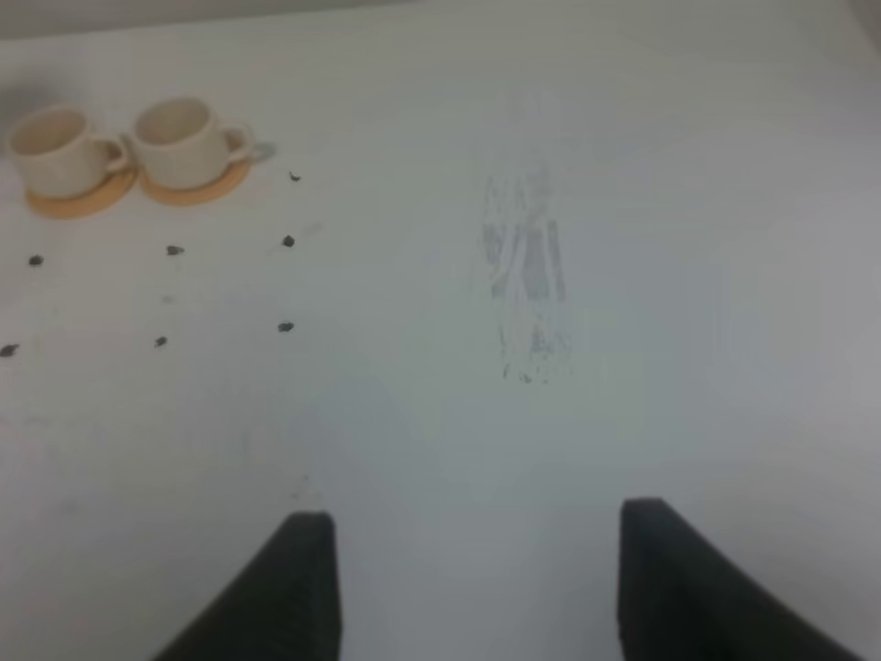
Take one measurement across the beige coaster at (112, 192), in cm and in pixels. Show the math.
True size ~ 6.4 cm
Opposite edges: (31, 208), (128, 188)
Size in pixels = sqrt((128 - 31)**2 + (208 - 188)**2) = 99 px
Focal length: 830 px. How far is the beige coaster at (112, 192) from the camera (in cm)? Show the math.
Depth = focal length * true size / size in pixels = 830 * 6.4 / 99 = 53.7 cm
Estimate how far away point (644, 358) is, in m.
0.436
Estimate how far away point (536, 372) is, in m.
0.436
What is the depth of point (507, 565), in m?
0.368
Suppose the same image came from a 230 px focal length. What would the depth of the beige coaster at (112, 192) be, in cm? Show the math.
Depth = focal length * true size / size in pixels = 230 * 6.4 / 99 = 14.9 cm
